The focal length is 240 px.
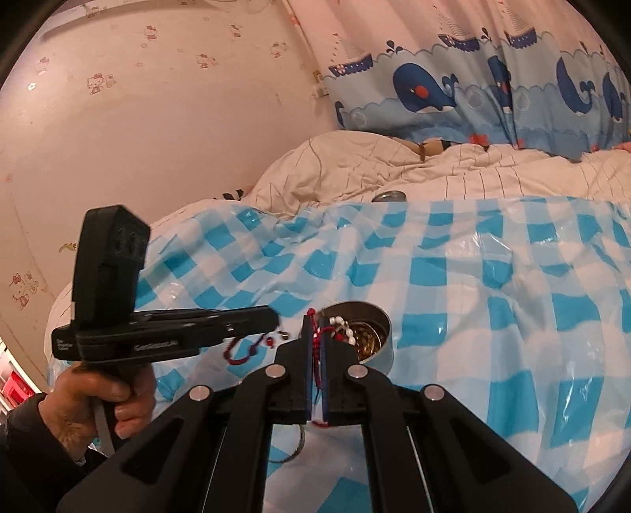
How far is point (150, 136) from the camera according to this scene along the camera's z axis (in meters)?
0.638

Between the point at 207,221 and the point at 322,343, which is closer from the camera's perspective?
the point at 322,343

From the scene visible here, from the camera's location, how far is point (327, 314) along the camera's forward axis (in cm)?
28.1

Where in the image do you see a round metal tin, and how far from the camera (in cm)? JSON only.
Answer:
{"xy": [384, 355], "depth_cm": 21.1}

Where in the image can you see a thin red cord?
[315,343]

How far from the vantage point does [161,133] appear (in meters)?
0.671

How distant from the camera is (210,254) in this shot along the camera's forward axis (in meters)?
0.489

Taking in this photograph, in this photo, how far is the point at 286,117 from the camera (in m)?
1.120

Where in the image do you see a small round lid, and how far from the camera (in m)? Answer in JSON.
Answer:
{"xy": [388, 195], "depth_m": 0.652}

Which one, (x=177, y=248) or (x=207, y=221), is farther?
(x=207, y=221)

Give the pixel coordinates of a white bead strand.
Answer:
(343, 327)

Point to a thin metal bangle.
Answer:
(297, 450)

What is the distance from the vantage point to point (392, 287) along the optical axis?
1.074ft

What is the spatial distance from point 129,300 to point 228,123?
100.9 cm

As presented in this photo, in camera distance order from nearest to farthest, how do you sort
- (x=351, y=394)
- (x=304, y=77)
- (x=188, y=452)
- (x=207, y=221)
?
(x=188, y=452), (x=351, y=394), (x=207, y=221), (x=304, y=77)

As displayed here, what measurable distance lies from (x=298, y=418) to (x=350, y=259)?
1.138 ft

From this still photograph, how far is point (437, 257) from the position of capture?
333 millimetres

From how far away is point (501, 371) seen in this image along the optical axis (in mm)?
150

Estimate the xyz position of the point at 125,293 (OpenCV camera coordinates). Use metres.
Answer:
(-0.143, 0.021, 0.139)

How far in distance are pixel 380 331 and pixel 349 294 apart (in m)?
0.108

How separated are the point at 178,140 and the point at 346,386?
3.247ft

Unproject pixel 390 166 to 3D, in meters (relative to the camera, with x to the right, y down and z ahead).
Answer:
(0.284, -0.377, 0.851)
